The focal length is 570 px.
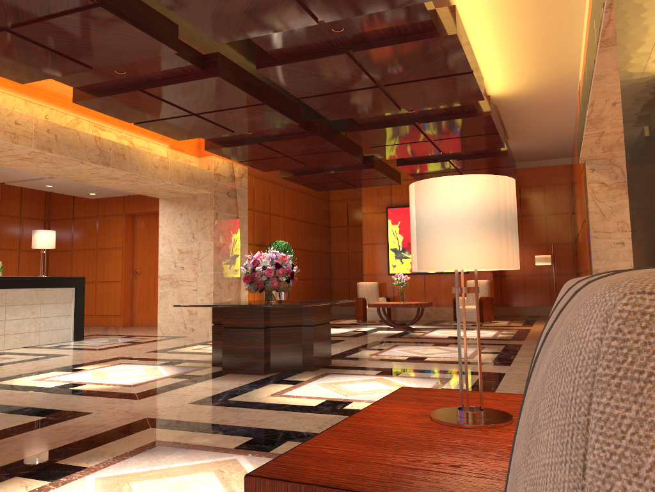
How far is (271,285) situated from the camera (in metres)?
6.58

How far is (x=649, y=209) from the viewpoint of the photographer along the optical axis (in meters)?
2.36

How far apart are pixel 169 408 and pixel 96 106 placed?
4.47 metres

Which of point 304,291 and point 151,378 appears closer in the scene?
point 151,378

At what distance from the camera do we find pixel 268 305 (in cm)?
589

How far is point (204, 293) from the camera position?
1095cm

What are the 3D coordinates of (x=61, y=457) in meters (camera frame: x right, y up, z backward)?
(-1.51, -1.33, -3.22)

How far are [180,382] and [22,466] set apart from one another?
2621 mm

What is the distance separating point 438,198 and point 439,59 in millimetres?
4662

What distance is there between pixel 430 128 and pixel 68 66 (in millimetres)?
5085

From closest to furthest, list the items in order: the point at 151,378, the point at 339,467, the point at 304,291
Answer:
1. the point at 339,467
2. the point at 151,378
3. the point at 304,291

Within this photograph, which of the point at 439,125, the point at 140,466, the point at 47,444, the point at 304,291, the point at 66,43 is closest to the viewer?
the point at 140,466

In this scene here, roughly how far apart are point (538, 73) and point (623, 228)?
271 centimetres

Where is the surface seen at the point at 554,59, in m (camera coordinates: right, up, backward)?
(3.35, 2.41, -8.38)

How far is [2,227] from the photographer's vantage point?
1329 cm

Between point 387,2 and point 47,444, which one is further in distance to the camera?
point 387,2

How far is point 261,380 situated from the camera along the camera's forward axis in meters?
5.70

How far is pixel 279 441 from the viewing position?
11.4 ft

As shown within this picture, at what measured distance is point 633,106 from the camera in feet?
8.66

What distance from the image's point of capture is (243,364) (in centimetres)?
609

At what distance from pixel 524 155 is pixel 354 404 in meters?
11.9

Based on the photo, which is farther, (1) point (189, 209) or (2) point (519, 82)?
(1) point (189, 209)

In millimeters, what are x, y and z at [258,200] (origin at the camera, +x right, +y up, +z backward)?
(-1640, 530, -13390)
